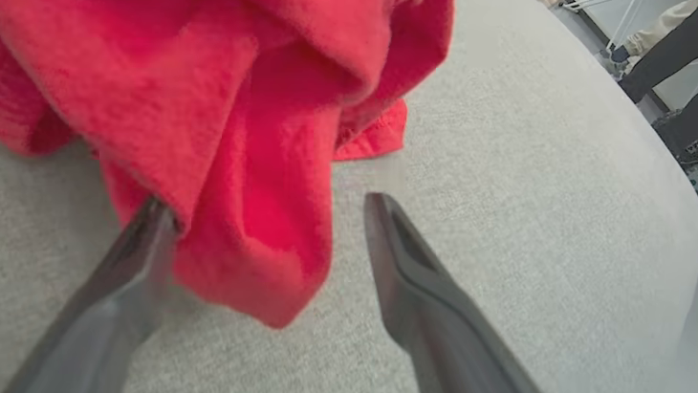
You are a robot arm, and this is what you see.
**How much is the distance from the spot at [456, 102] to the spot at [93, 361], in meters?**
Roughly 0.304 m.

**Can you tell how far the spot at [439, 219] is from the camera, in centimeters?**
Roughly 24.8 cm.

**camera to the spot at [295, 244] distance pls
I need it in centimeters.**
Roughly 10.5 cm.

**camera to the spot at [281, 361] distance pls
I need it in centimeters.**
Roughly 14.9 cm.

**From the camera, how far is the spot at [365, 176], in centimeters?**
Roughly 22.7 cm.

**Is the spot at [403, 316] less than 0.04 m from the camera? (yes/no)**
No.

